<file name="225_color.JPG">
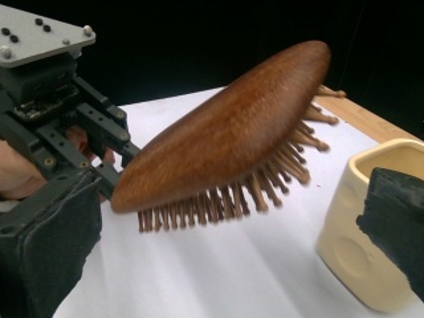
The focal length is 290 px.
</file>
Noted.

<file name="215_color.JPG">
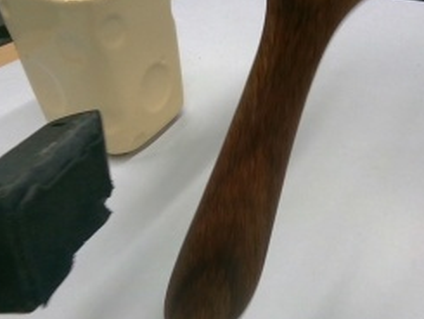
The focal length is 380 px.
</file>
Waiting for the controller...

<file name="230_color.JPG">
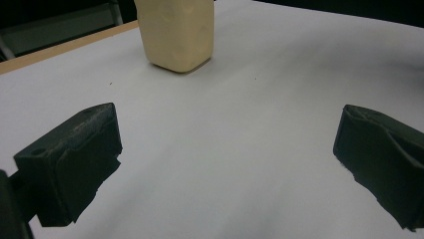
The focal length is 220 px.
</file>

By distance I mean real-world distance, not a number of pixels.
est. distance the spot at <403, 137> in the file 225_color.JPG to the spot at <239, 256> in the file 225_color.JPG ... 37.1 centimetres
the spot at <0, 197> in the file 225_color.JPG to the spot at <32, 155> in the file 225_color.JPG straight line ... 11.5 centimetres
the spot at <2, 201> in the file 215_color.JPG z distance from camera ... 6.5 centimetres
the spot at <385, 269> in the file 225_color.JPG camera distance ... 20.3 centimetres
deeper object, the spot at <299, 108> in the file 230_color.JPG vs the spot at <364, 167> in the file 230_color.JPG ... the spot at <299, 108> in the file 230_color.JPG
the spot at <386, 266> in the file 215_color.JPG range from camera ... 19.0 centimetres
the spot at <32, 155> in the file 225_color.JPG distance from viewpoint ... 18.8 centimetres
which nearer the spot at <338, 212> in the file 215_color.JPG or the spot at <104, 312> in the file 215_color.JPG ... the spot at <104, 312> in the file 215_color.JPG
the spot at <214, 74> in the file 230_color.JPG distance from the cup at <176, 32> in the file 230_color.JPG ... 7.8 centimetres
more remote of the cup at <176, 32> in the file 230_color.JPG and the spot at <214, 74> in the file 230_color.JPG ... the spot at <214, 74> in the file 230_color.JPG
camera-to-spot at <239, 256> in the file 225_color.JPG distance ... 27.6 centimetres
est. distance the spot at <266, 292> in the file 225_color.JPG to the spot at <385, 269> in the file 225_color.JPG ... 9.5 centimetres
